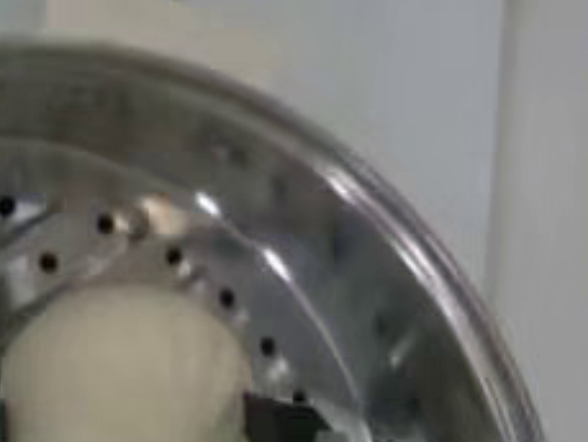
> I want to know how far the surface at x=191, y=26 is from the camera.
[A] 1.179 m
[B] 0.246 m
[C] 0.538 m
B
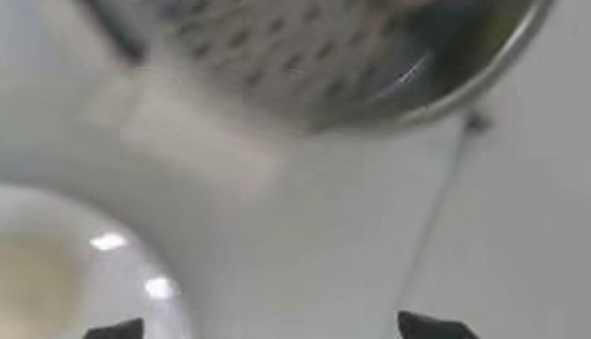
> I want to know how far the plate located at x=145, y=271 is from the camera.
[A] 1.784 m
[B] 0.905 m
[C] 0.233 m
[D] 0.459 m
D
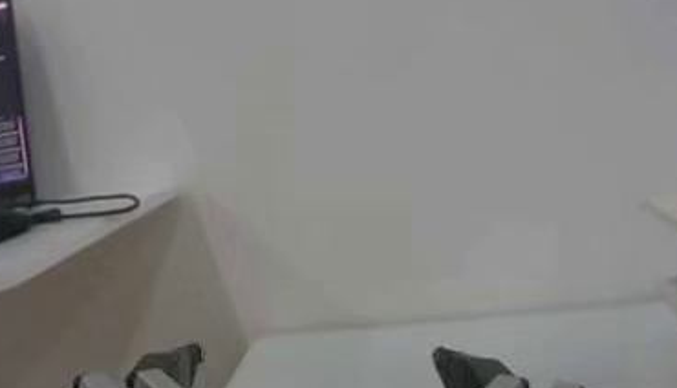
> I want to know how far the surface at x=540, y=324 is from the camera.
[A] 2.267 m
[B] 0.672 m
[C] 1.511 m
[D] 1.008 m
B
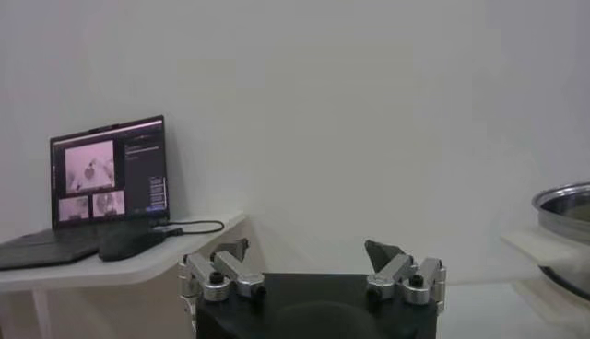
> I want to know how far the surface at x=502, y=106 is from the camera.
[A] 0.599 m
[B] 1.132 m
A
